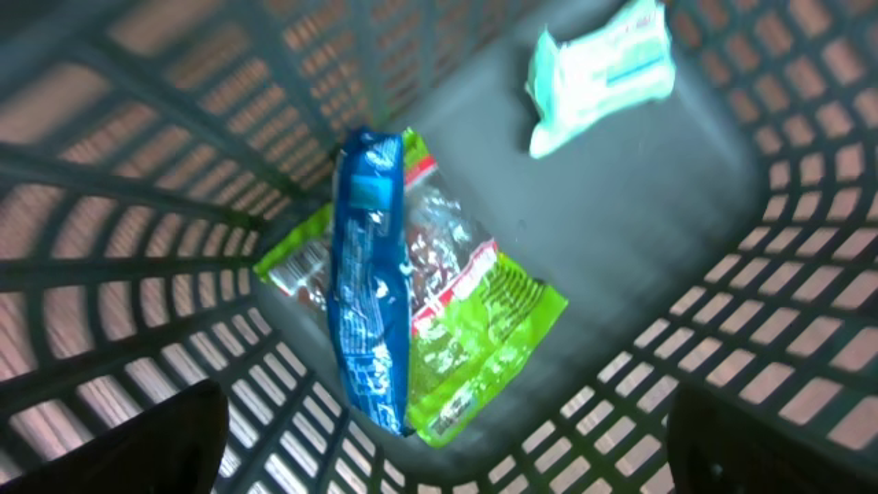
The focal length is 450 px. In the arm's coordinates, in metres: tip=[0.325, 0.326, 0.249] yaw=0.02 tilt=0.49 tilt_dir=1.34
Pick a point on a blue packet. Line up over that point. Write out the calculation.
Blue packet: pixel (366, 301)
Where the gripper would land: (400, 309)
Error right in the image ≈ -0.020 m
Error up in the image ≈ 0.005 m
Image right, in the arm's axes = (cos(yaw), sin(yaw)) = (cos(0.02), sin(0.02)) = (1.000, 0.020)
Image up, in the arm's axes = (-sin(yaw), cos(yaw)) = (-0.020, 1.000)
Move = error right × image right + error up × image up = -0.020 × (1.000, 0.020) + 0.005 × (-0.020, 1.000) = (-0.020, 0.005) m
Target = tip + move = (0.325, 0.326) + (-0.020, 0.005) = (0.305, 0.331) m
Length of the move = √((-0.020)² + 0.005²) = 0.021 m
Lined up before moving (within 0.02 m)? 0.021 ≥ 0.02, so no
